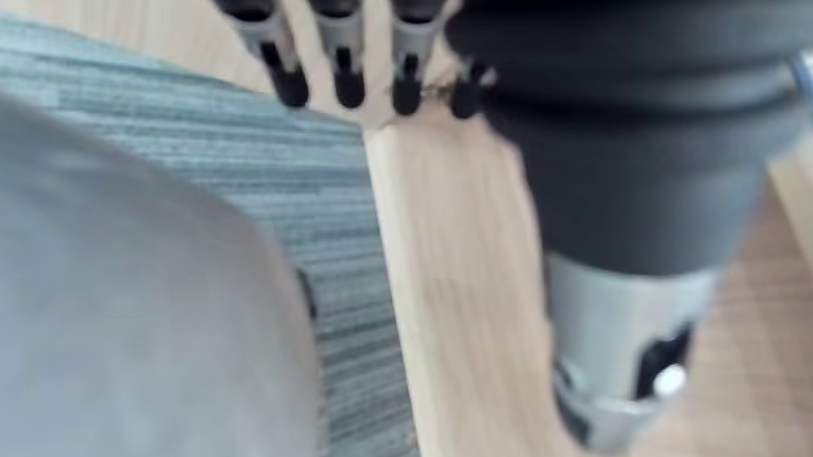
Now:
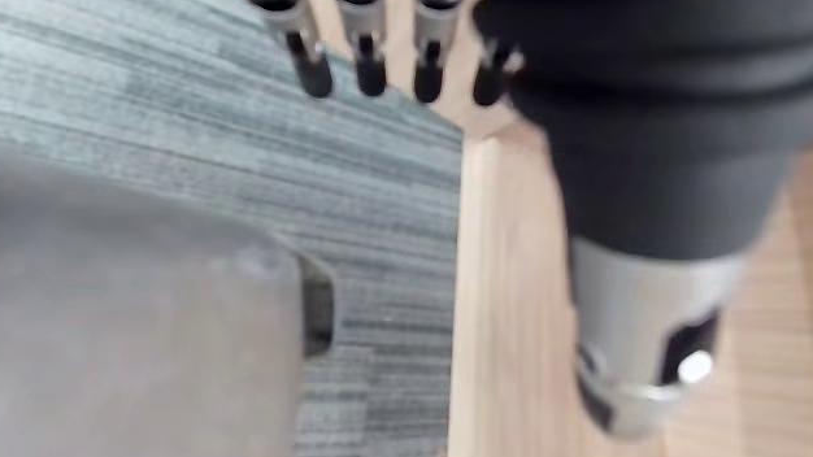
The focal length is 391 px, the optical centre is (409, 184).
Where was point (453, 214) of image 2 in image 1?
[370, 208]
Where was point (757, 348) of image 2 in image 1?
hidden
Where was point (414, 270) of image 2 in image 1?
[344, 274]
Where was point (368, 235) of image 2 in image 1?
[286, 254]
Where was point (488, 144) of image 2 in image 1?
[387, 132]
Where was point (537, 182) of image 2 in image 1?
[441, 156]
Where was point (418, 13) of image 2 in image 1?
moved
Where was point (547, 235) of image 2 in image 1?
[462, 204]
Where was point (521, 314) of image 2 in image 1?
[454, 285]
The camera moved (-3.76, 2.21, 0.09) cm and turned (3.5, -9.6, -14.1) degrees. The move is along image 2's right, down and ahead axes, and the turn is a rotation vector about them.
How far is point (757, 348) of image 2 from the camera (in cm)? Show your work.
Same point in image 1: hidden, so can't triangulate
Estimated depth ≈ 49.5 cm
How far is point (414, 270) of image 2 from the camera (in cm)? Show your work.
Same point in image 1: (344, 274)
Lens distortion: small
Corrected for the turn = (344, 274) rotated by (-3.5, 9.6, 14.1) degrees = (386, 287)
Disparity in x = 386 - 414 = -28 px
Pixels from centre = 386 - 409 = -23 px
Depth = (focal length × move right - pixels from centre × move ahead) / disparity = (391 × (-3.76) - (-23) × 0.09) / (-28) = (-1470.16 - (-2.07)) / (-28) = -1468.09 / (-28) = 52.4 cm
